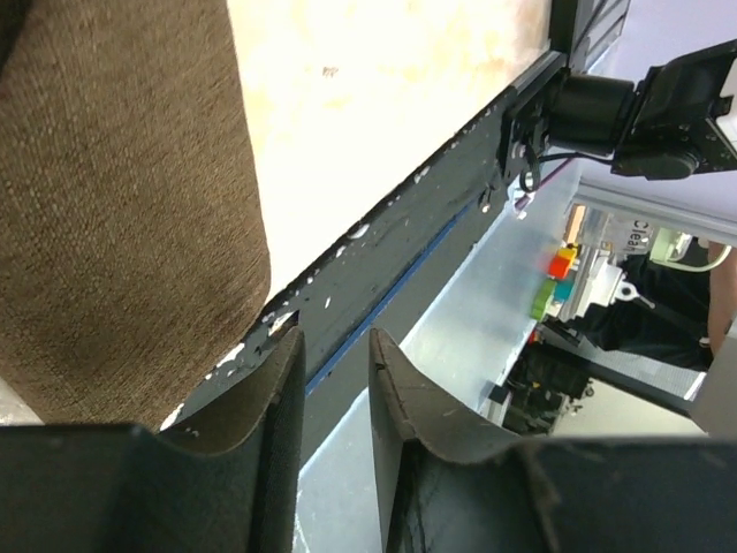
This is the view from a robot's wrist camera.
[request] I need to know if the surface at <174, 127> is closer than 6 centimetres to the camera.
[reply] No.
[request] Estimate the camera's range to the surface at <287, 148>.
[reply] 18.3 centimetres.
[request] At what distance from the camera does the surface at <393, 454> appear?
[reply] 9.1 centimetres.
[request] What distance separates the surface at <393, 454> from the surface at <661, 260>?
[reply] 89.3 centimetres.
[request] Taking depth into account, what's the distance between the surface at <433, 205> and the surface at <174, 127>?
[reply] 23.1 centimetres.
